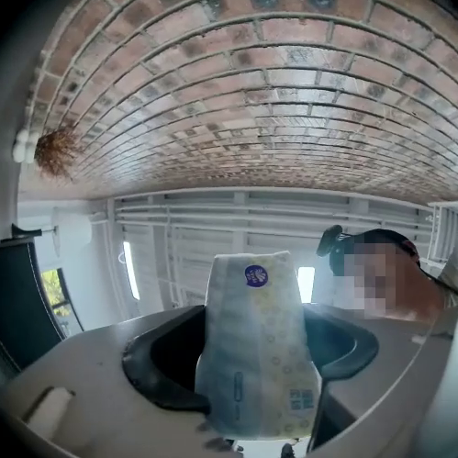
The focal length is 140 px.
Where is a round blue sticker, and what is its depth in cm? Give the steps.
Location: (256, 274)
Edges: (253, 264), (259, 286)
Apparent size = √((259 - 253)² + (286 - 264)²) = 23 px
Real size ≈ 1.6 cm
Depth = focal length · real size / apparent size = 140 · 1.6 / 23 = 9.7 cm
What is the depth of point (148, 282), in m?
2.67
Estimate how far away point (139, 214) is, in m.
2.15
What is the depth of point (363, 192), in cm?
117.4
